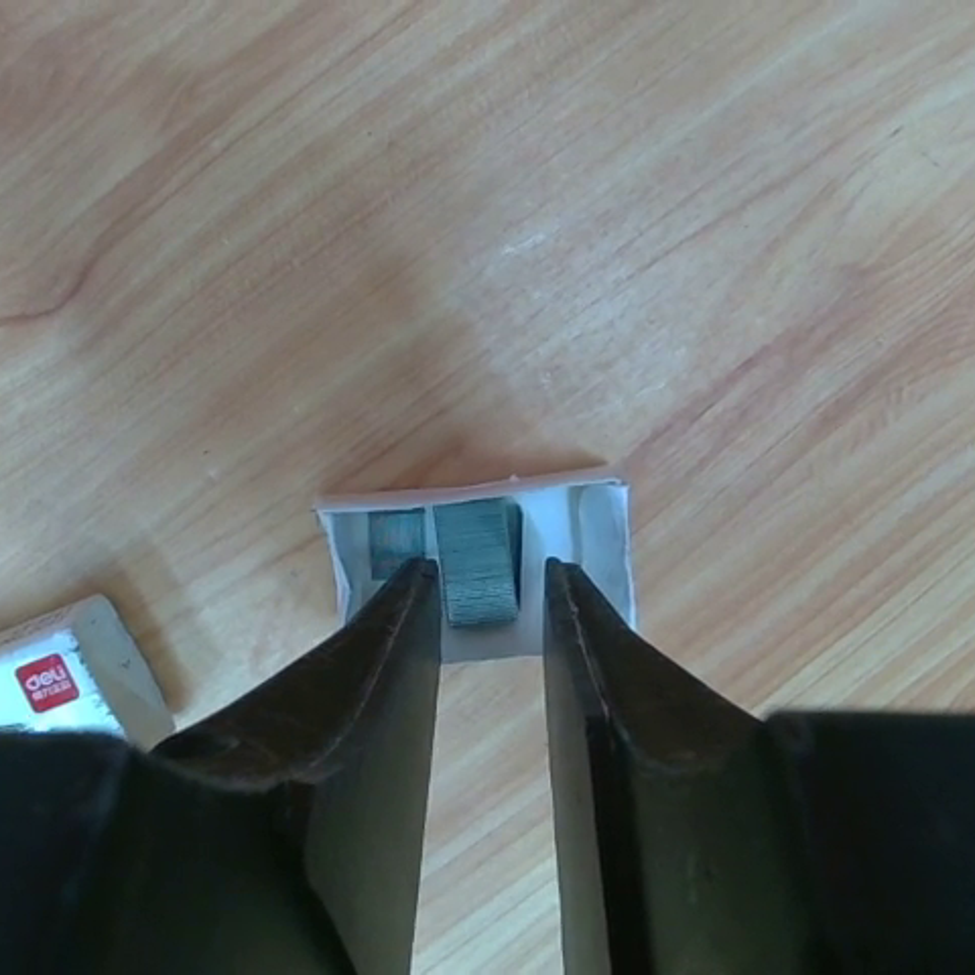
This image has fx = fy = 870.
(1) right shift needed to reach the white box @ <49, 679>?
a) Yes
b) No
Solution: b) No
